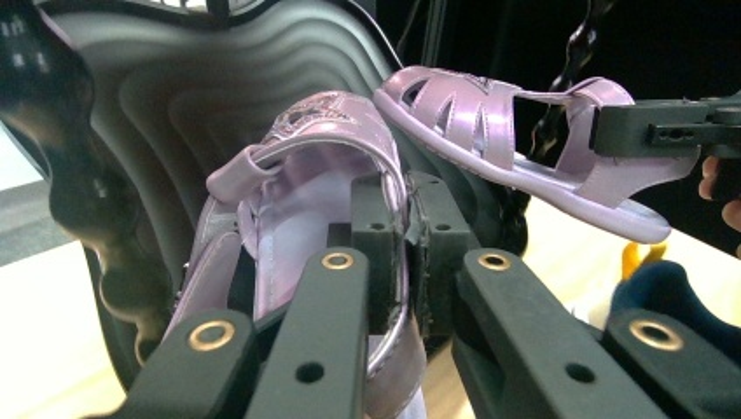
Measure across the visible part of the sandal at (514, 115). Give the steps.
True size ≈ 14.1 cm
Edge pixels: (405, 68), (666, 181)
Size in the image = √((666 - 405)² + (181 - 68)²) = 284 px
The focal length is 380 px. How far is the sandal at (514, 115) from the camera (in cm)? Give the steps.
Depth = focal length × true size / size in the image = 380 × 14.1 / 284 = 18.9 cm
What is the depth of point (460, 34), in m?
1.423
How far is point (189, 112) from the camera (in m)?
0.240
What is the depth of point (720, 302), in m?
0.379
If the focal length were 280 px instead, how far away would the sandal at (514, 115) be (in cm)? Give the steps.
Depth = focal length × true size / size in the image = 280 × 14.1 / 284 = 13.9 cm
